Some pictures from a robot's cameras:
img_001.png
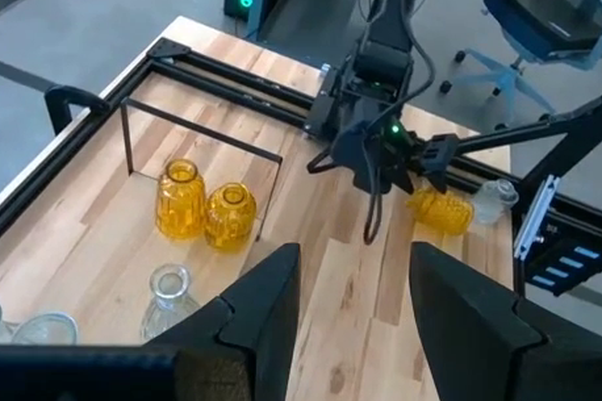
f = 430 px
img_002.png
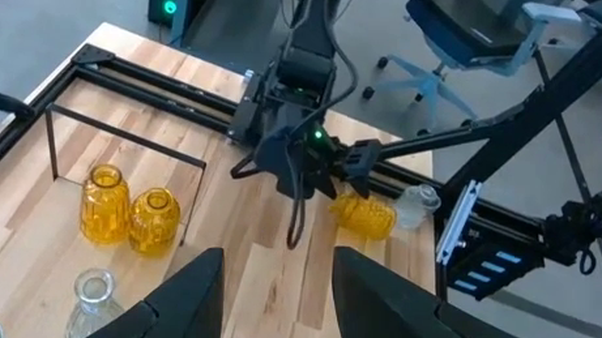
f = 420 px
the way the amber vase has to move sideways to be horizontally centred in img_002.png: right.
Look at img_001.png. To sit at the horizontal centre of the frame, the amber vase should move right.
